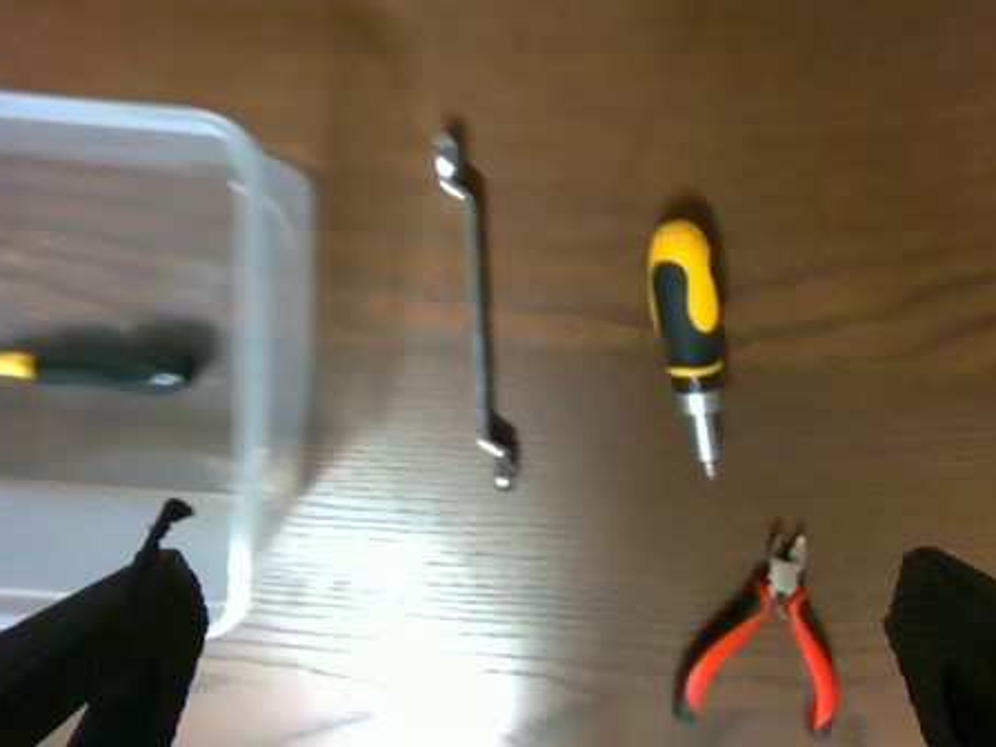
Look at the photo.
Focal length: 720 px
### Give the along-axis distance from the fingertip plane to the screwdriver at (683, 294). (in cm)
~21.8 cm.

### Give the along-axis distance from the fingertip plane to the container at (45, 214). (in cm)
~25.5 cm.

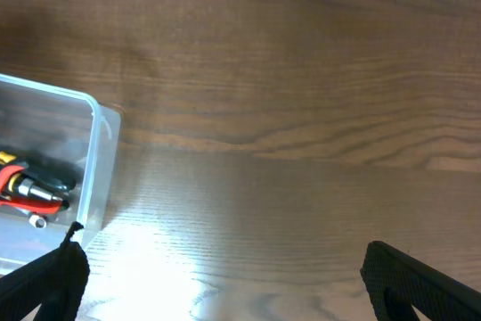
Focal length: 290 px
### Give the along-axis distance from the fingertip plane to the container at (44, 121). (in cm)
~27.4 cm.

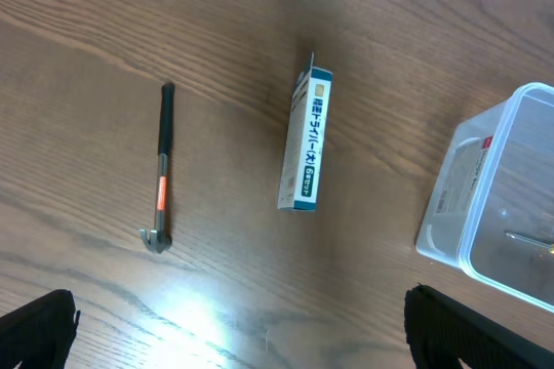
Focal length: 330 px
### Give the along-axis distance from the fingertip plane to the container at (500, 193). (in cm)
~27.2 cm.

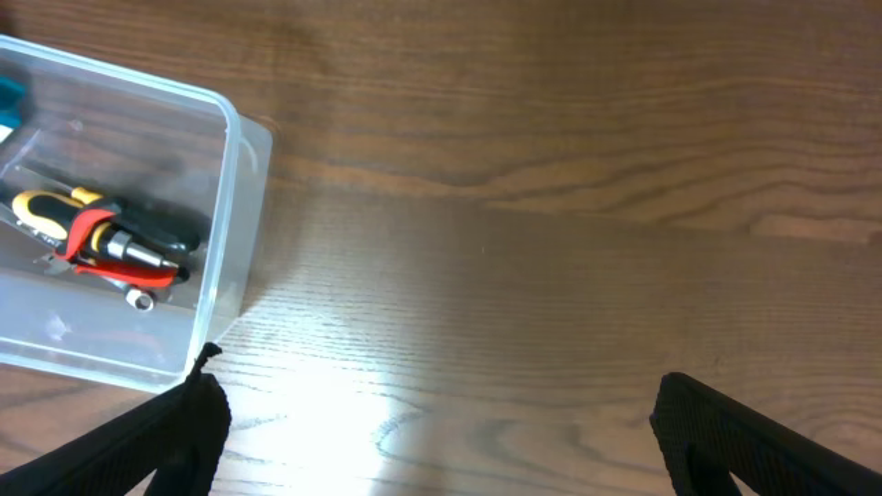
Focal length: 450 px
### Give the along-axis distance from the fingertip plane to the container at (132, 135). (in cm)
~27.5 cm.

